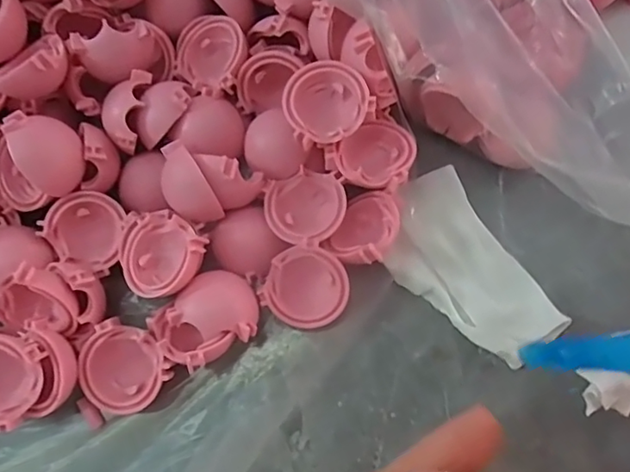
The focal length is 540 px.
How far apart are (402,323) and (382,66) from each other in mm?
93

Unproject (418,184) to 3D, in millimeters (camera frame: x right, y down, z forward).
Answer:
(40, -20, 210)

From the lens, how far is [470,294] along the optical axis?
7.81 inches

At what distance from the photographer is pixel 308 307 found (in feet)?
0.639

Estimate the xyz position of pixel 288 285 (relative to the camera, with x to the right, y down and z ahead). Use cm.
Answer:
(-1.0, 1.8, 19.6)

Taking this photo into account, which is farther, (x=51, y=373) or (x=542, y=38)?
(x=51, y=373)

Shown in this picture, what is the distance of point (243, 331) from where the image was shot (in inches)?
7.23

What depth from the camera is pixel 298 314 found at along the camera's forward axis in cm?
19.5

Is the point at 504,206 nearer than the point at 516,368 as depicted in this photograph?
No

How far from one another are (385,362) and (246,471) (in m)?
0.062

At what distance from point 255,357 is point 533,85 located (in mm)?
132

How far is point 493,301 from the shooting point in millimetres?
196

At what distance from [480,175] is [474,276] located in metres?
0.043

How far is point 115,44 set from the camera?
20.1 cm

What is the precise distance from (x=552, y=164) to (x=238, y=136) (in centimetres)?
11.3

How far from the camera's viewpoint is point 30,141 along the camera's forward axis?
18.7 cm

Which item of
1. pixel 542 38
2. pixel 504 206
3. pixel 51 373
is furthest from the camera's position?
pixel 504 206

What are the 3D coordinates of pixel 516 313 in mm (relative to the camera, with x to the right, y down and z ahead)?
(72, 28, 194)

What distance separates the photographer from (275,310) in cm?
19.4

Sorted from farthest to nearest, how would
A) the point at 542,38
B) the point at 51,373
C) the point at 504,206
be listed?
the point at 504,206 → the point at 51,373 → the point at 542,38

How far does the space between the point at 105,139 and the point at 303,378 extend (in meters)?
0.116

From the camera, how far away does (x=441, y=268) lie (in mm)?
202

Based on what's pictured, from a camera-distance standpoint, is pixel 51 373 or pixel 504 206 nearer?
pixel 51 373
